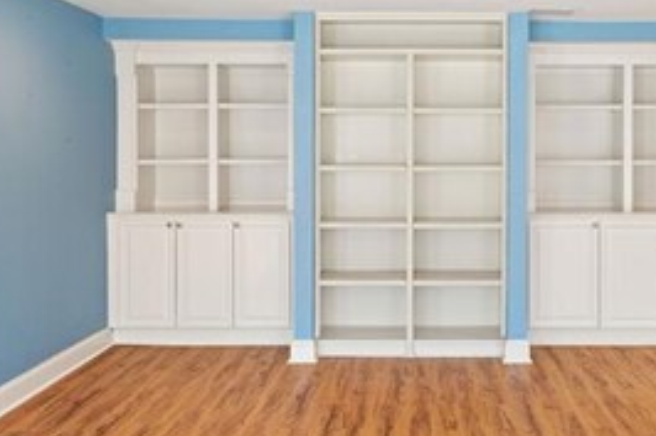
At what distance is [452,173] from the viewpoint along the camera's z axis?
5050 millimetres

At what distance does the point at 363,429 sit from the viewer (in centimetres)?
354

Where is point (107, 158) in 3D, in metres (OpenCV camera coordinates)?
(-1.49, -0.43, 5.25)

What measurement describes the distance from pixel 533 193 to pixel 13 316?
336 centimetres

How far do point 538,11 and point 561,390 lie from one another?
2391 millimetres

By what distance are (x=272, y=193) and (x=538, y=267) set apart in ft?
6.67

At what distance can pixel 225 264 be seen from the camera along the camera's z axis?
203 inches

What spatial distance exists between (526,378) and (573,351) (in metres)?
0.68

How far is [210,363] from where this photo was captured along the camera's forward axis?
4.81 metres

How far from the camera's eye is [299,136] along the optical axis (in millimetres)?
4770

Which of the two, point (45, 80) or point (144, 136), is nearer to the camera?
point (45, 80)

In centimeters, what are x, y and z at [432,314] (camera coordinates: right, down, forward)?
(78, 69, 510)

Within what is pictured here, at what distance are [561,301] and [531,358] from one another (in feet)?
1.58

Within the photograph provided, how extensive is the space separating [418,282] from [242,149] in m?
1.70

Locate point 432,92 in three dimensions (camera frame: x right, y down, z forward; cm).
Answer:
(77, -91, 503)

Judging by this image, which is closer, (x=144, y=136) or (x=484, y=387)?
(x=484, y=387)

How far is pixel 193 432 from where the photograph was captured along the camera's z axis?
3.63 m

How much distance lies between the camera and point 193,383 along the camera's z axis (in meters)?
4.42

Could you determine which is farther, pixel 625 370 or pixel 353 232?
pixel 353 232

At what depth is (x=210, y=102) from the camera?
207 inches

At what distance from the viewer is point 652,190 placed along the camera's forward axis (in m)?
5.00
